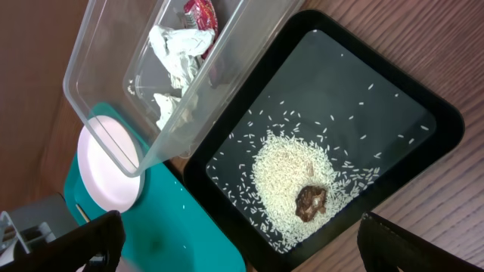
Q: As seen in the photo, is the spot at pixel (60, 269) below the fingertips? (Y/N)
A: Y.
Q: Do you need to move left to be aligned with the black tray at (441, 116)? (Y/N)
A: N
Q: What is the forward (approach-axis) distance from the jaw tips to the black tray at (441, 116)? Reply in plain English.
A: The fingertips would draw even with the black tray at (441, 116) after a forward move of 14.5cm.
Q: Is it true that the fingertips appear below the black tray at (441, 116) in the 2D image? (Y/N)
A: Y.
